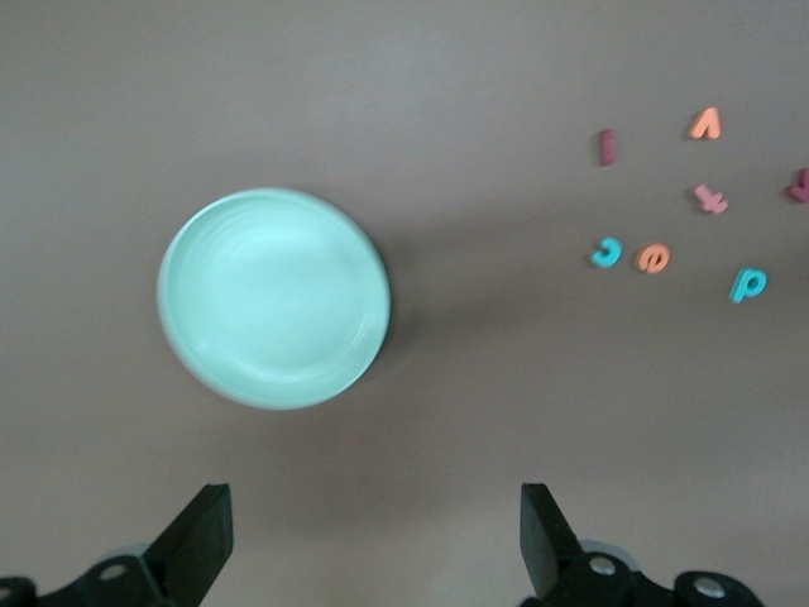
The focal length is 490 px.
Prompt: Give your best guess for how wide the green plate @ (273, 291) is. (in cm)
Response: Approx. 19.7cm.

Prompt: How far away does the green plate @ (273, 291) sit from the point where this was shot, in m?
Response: Approx. 0.443m.

